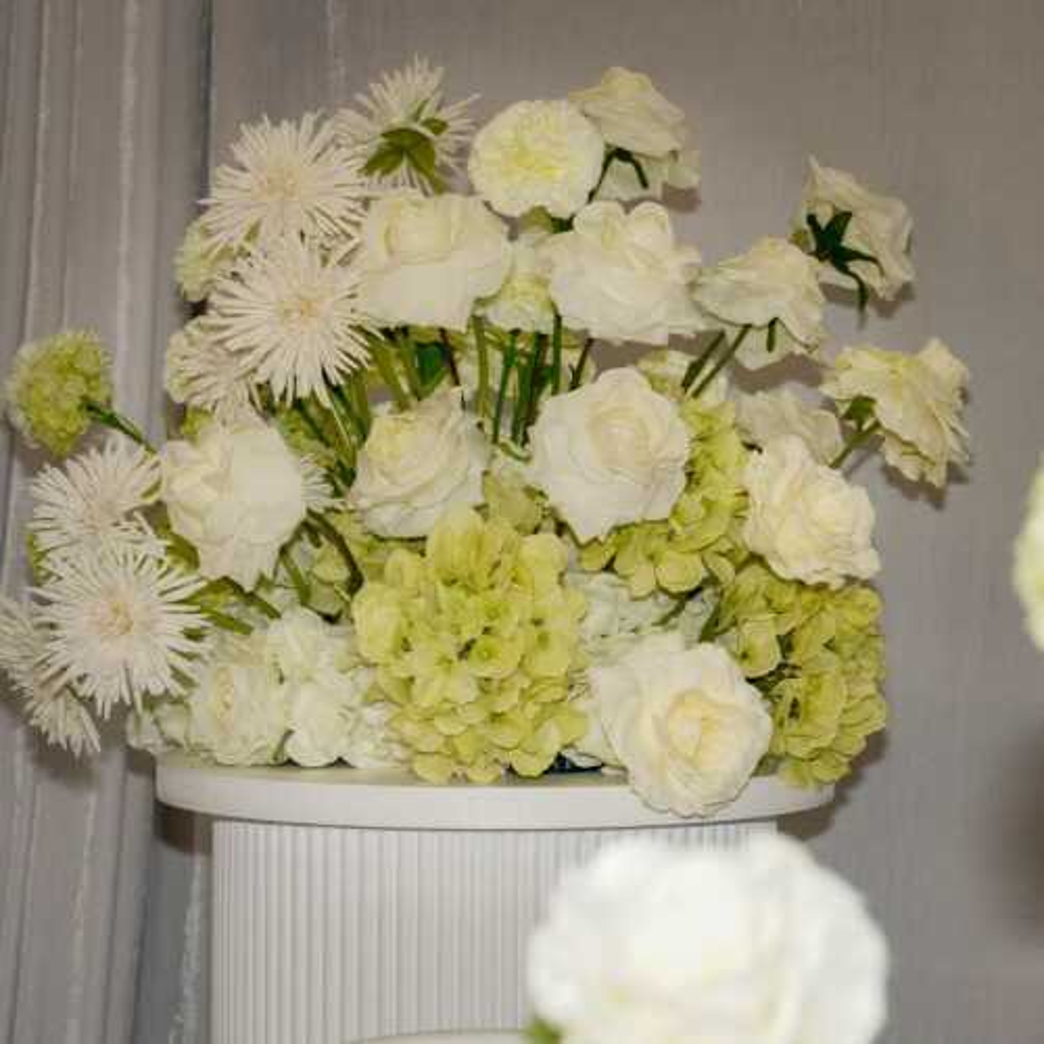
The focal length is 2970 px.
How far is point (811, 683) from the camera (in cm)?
164.1
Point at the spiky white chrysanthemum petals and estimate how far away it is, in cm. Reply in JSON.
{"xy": [117, 625], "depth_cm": 162.5}
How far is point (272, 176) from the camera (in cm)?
169.7
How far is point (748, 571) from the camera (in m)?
1.646
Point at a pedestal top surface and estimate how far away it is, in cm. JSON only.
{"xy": [445, 804], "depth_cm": 154.8}
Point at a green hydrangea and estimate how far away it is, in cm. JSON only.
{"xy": [477, 648], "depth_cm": 155.0}
